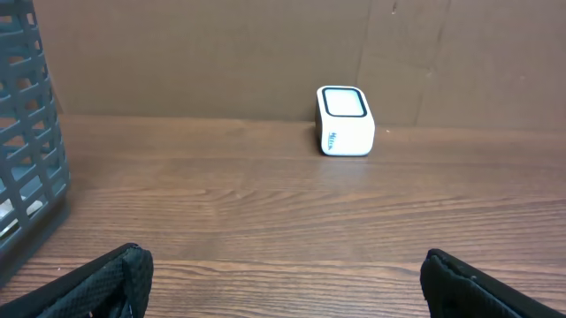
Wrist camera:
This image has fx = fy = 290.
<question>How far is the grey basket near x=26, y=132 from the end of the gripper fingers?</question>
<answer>28.3 centimeters</answer>
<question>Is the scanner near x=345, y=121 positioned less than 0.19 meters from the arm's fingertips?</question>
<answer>no</answer>
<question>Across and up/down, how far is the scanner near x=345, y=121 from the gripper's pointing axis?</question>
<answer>right by 9.8 centimeters; down by 8.0 centimeters</answer>
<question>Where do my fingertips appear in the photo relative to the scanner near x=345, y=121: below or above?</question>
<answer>below</answer>
